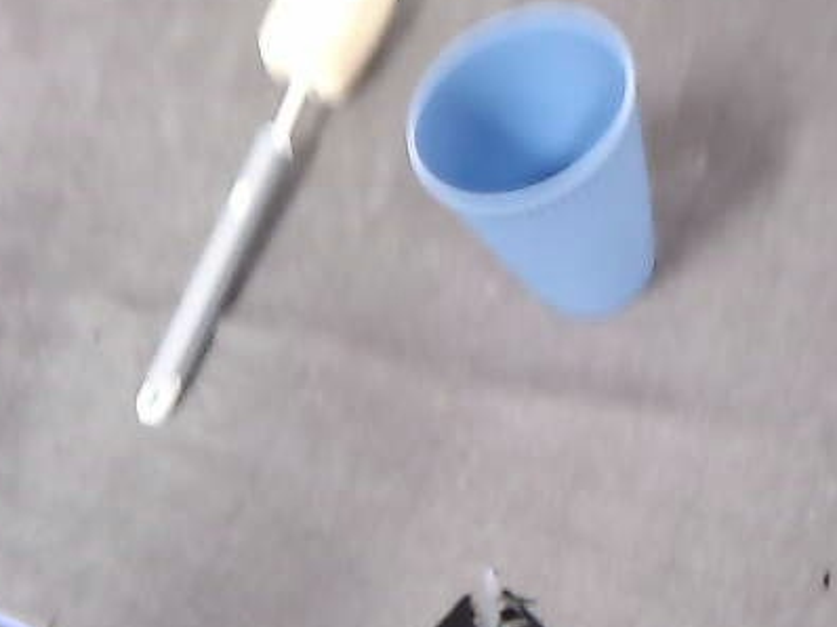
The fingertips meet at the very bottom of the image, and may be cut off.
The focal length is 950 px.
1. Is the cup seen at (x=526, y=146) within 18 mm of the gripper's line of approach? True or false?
False
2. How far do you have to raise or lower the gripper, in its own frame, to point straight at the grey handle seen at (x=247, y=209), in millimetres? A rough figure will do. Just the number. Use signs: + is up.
4
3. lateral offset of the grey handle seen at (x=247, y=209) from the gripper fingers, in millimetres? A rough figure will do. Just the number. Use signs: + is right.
-125
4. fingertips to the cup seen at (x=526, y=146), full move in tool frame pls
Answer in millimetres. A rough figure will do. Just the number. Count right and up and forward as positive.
[16, 42, 300]
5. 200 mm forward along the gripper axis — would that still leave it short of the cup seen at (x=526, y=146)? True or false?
True
